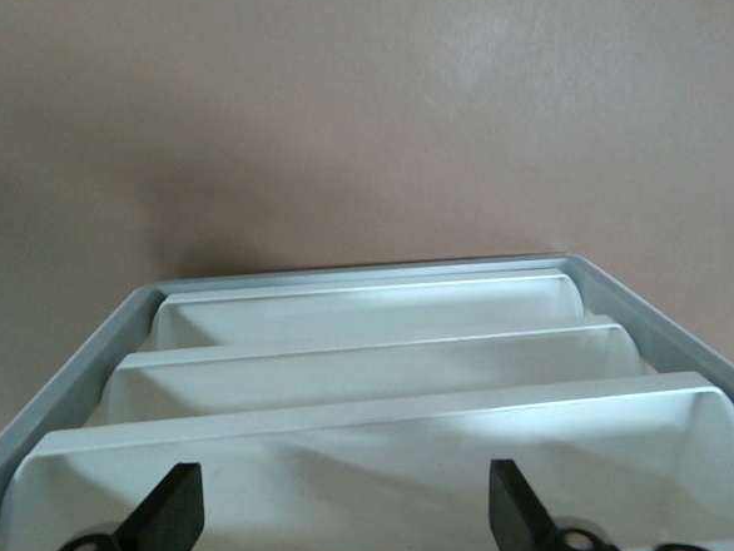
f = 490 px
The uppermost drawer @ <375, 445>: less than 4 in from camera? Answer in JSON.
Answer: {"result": false}
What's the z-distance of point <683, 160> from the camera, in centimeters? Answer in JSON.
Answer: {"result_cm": 30}
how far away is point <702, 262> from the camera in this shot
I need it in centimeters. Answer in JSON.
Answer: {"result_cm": 33}
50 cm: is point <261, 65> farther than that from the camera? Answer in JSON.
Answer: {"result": false}
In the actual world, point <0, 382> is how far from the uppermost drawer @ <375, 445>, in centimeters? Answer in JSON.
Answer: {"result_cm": 31}
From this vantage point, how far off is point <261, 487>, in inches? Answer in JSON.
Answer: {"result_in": 7}
